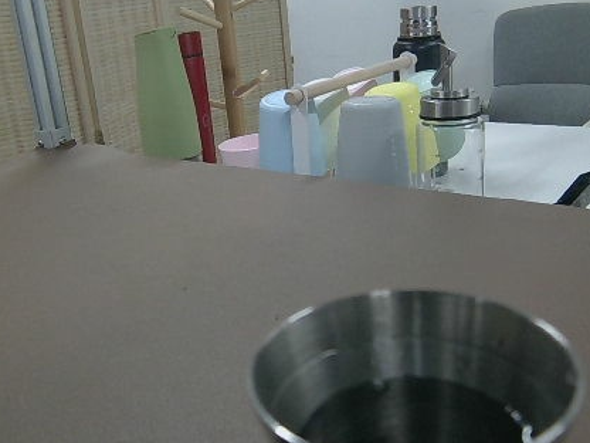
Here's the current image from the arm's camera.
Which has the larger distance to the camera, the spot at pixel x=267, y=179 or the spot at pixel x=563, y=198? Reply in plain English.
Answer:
Comparing how far the spot at pixel x=267, y=179 and the spot at pixel x=563, y=198 are from the camera, the farther is the spot at pixel x=563, y=198.
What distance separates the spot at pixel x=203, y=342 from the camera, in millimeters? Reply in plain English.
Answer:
From where the picture was taken, the spot at pixel x=203, y=342 is about 338 millimetres away.
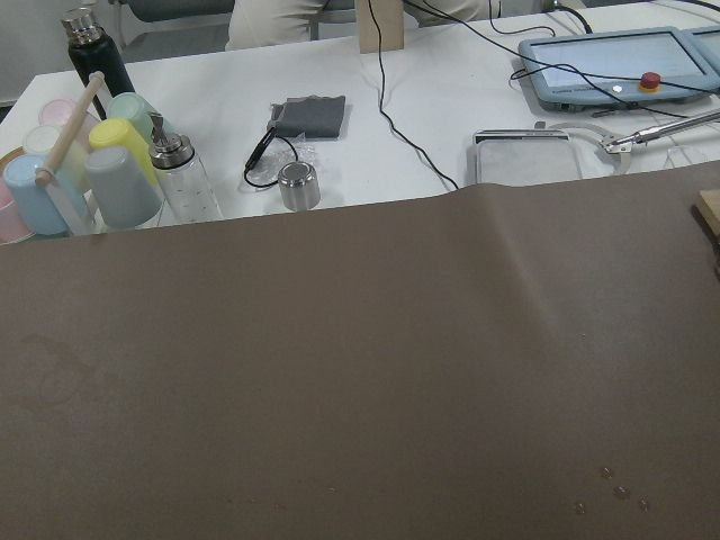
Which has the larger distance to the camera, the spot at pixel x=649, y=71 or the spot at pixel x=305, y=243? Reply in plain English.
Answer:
Comparing how far the spot at pixel x=649, y=71 and the spot at pixel x=305, y=243 are from the camera, the farther is the spot at pixel x=649, y=71.
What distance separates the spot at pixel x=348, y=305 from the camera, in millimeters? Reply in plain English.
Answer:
From where the picture was taken, the spot at pixel x=348, y=305 is about 519 millimetres away.
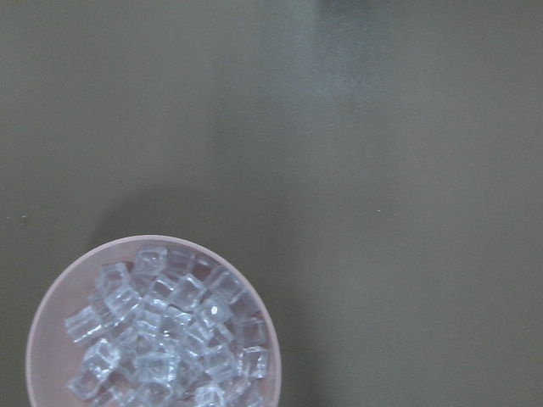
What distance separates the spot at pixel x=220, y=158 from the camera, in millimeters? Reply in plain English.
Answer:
From where the picture was taken, the spot at pixel x=220, y=158 is about 402 millimetres away.
